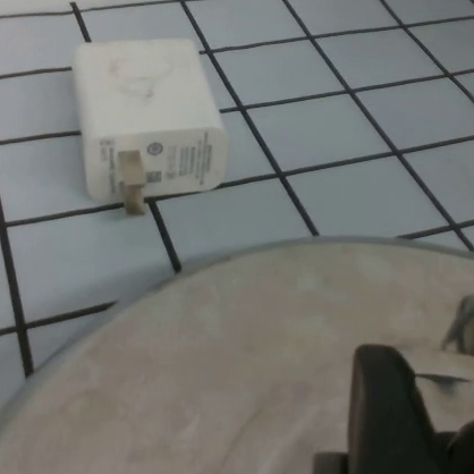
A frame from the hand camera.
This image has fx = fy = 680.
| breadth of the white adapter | 45 mm |
